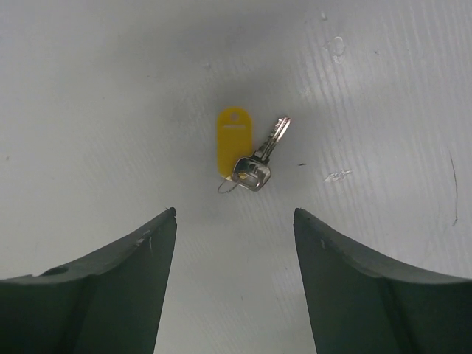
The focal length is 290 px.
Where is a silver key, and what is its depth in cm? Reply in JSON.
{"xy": [251, 172], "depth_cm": 19.3}
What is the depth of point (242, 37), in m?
0.17
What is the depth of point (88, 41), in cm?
18.0
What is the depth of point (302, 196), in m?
0.20
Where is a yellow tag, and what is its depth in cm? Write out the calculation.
Location: (234, 123)
Endpoints: (233, 107), (235, 163)
Span in pixels = sqrt((235 - 233)**2 + (163 - 107)**2) = 56 px
Physical span ~ 3.6 cm
Distance = focal length * physical span / span in pixels = 290 * 3.6 / 56 = 18.6 cm
